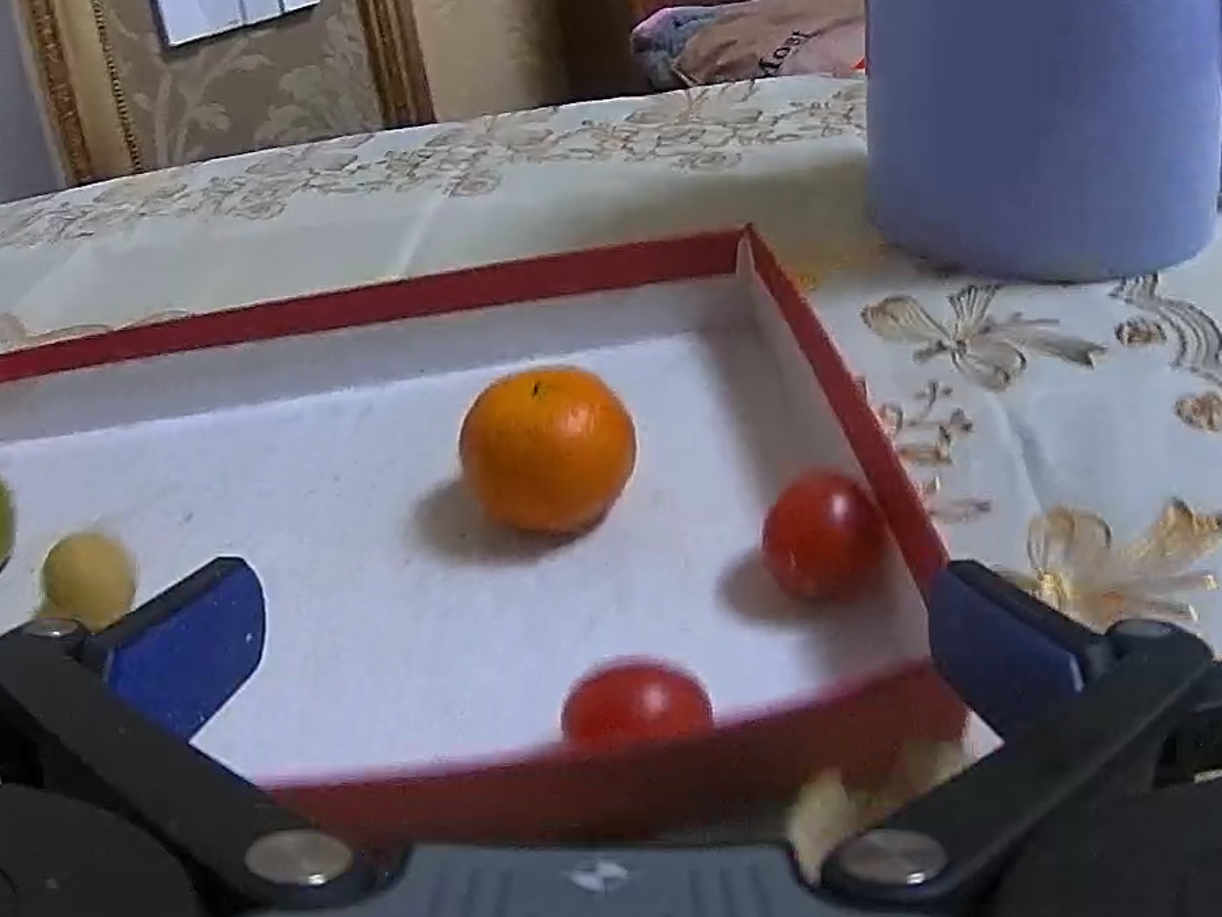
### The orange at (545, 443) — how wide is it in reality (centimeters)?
Edge to edge, the orange at (545, 443) spans 4.3 cm.

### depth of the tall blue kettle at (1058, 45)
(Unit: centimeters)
The z-distance from the camera to the tall blue kettle at (1058, 45) is 30.8 cm.

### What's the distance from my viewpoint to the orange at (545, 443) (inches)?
Along the camera's viewing axis, the orange at (545, 443) is 9.3 in out.

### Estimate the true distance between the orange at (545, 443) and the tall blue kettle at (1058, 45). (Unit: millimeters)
The tall blue kettle at (1058, 45) lies at a distance from the orange at (545, 443) of about 220 mm.

